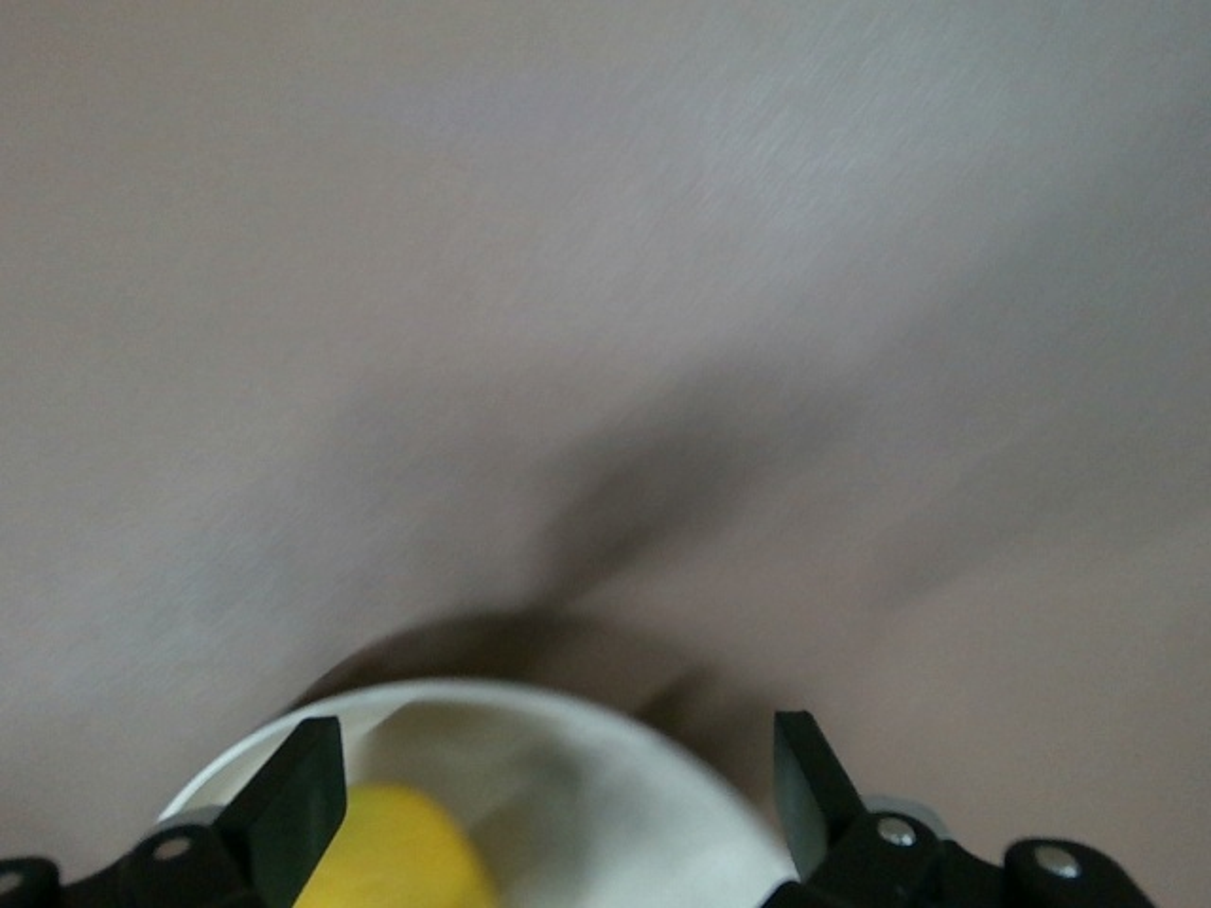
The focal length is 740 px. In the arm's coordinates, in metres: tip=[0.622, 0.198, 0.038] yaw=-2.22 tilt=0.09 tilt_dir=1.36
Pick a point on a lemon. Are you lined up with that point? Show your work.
Lemon: at (402, 852)
Where the gripper would land: (581, 651)
Gap right in the image ≈ -0.042 m
Gap up in the image ≈ -0.041 m
Image right, in the arm's axes = (cos(yaw), sin(yaw)) = (cos(-2.22), sin(-2.22)) = (-0.605, -0.797)
Image up, in the arm's axes = (-sin(yaw), cos(yaw)) = (0.797, -0.605)
Move = gap right × image right + gap up × image up = -0.042 × (-0.605, -0.797) + (-0.041) × (0.797, -0.605) = (-0.007, 0.058) m
New position = tip + move = (0.622, 0.198) + (-0.007, 0.058) = (0.615, 0.256) m
Distance to move = √((-0.007)² + 0.058²) = 0.058 m
Lined up (within 0.02 m)? 0.058 ≥ 0.02, so no
